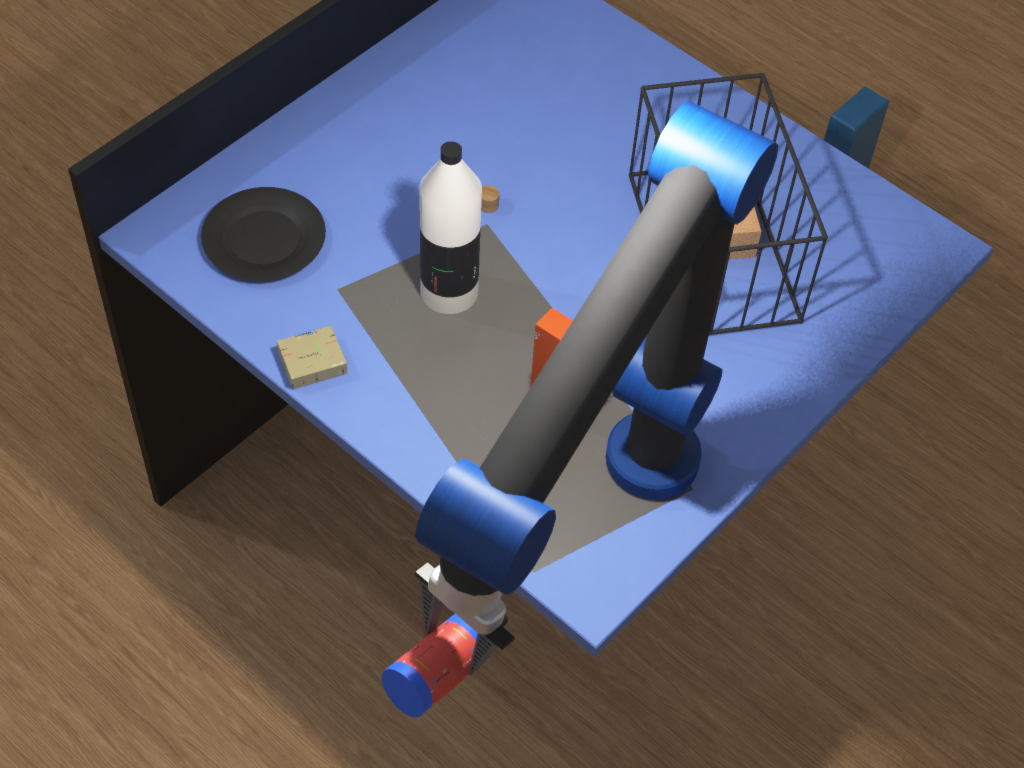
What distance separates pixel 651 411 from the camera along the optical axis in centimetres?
219.5

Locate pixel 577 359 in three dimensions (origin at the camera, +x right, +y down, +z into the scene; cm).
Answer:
(6.9, -2.6, 176.7)

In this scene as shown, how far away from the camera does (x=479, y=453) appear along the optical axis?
2371mm

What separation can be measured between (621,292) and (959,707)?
1.58 m

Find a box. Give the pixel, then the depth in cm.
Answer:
[312,357], 242.5 cm

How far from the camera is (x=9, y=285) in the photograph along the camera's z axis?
11.524ft

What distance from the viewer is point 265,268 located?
8.335ft

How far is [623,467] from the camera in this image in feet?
7.63

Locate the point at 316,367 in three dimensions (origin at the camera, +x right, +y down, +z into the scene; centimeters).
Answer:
(-28.3, -2.4, 241.5)

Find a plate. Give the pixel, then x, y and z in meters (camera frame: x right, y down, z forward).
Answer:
(263, 233), at (-0.386, -0.233, 2.588)

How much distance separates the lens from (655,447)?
2.28m

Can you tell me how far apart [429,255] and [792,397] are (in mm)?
571

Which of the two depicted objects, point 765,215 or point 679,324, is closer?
point 679,324

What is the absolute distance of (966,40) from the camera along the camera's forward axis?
4065 mm

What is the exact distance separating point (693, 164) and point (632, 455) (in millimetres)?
593

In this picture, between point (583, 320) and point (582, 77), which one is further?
point (582, 77)

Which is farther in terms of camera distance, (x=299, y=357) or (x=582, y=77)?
(x=582, y=77)

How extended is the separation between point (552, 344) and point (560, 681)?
0.94m

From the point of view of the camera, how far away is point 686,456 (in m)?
2.34
